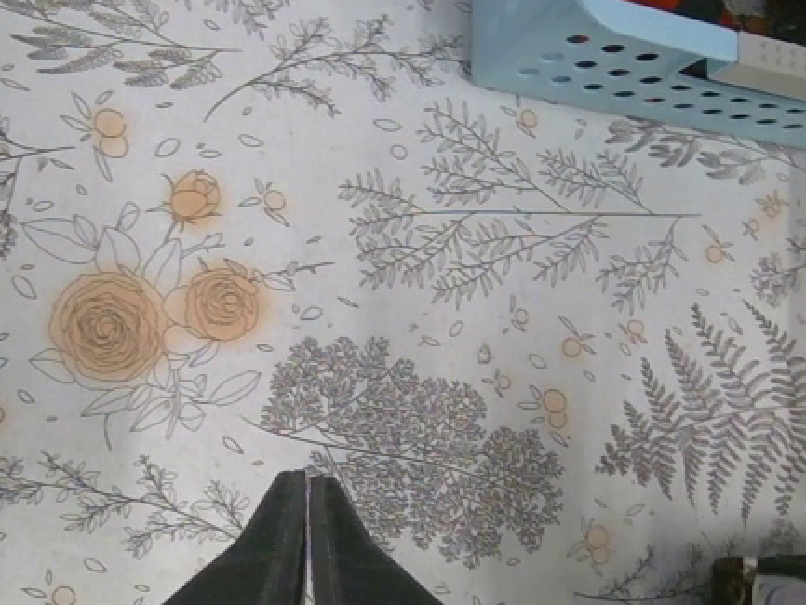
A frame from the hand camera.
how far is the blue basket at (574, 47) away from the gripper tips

208mm

